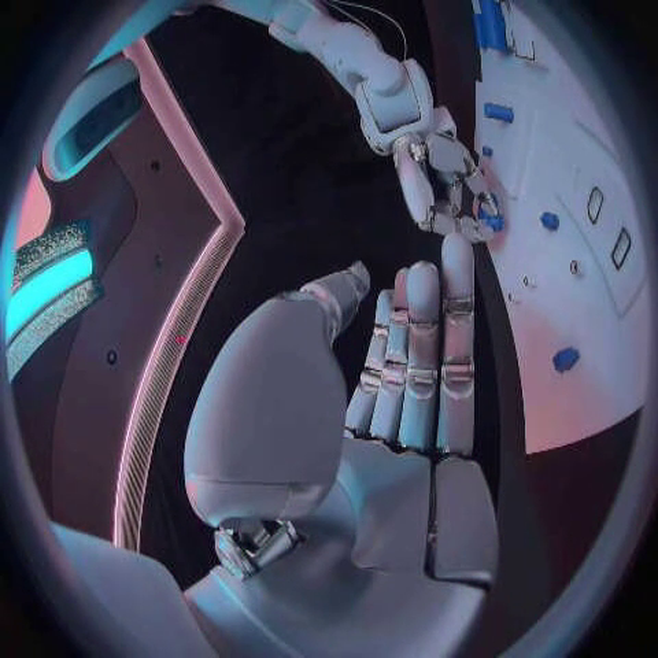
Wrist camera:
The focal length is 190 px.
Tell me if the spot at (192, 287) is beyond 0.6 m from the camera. yes
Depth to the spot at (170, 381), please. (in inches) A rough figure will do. 32
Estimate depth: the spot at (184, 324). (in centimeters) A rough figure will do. 89
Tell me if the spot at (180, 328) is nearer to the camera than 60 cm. no
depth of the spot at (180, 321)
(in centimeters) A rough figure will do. 87
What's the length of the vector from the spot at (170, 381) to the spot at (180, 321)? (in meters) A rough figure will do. 0.28
